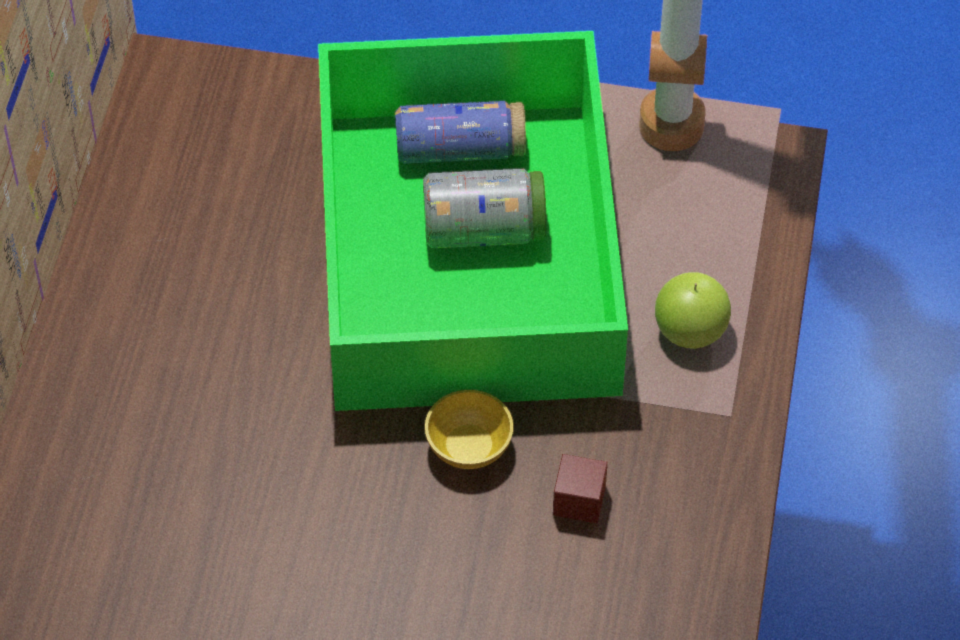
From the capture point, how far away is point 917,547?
3.60m

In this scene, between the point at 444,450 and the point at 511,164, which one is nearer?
the point at 444,450

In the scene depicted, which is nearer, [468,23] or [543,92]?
[543,92]

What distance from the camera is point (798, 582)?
11.712 ft

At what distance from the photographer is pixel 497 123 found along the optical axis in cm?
298.1

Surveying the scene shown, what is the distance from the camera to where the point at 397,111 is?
3.00m

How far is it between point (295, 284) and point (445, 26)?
1.27 m

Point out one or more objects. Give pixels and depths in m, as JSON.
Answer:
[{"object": "jar", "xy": [484, 208], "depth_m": 2.898}]

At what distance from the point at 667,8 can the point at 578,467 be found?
0.51 m

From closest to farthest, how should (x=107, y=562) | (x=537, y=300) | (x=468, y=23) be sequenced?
(x=107, y=562) → (x=537, y=300) → (x=468, y=23)

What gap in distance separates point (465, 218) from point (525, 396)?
0.677 ft

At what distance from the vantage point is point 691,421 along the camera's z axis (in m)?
2.83

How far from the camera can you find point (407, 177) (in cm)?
301.4

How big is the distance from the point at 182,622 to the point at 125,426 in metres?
0.24

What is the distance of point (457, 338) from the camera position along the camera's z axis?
108.09 inches

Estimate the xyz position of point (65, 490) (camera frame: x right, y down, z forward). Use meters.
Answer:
(-0.422, 0.174, 2.782)

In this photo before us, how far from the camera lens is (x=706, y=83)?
4.06m

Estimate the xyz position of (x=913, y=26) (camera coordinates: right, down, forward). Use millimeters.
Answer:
(655, -444, 4130)
